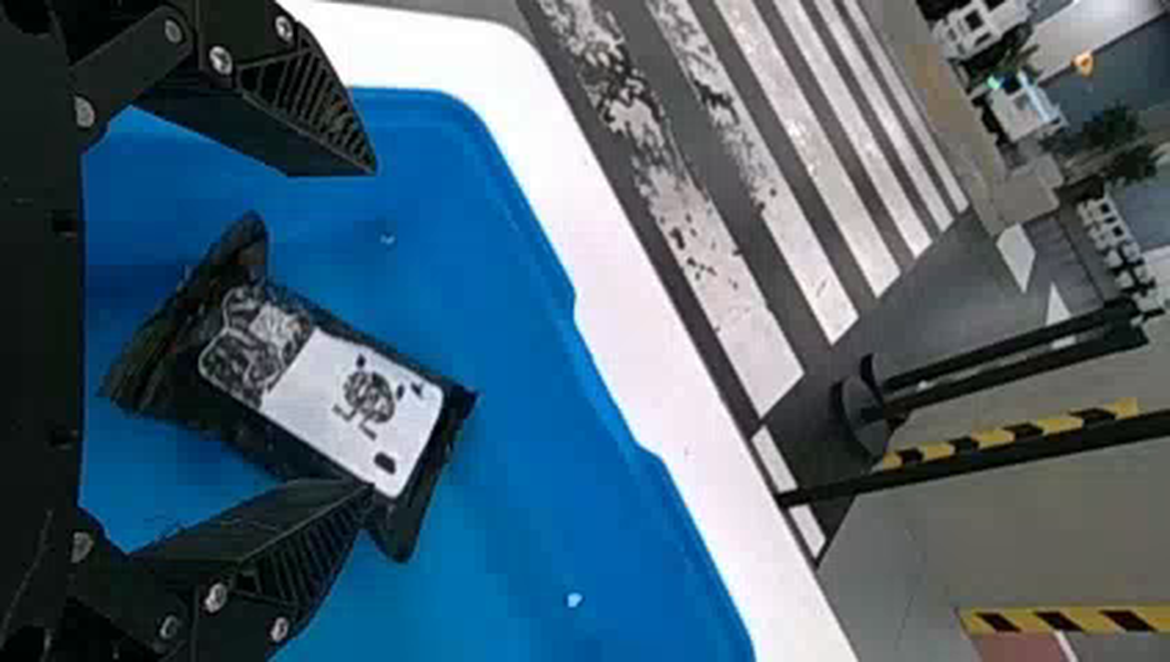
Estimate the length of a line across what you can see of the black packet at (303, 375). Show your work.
Real size ≈ 12.4 cm
Edges: (170, 301), (447, 455)
Apparent size = √((447 - 170)² + (455 - 301)²) = 317 px
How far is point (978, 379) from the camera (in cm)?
201.6
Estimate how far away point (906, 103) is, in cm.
517.5
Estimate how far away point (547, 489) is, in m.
0.30
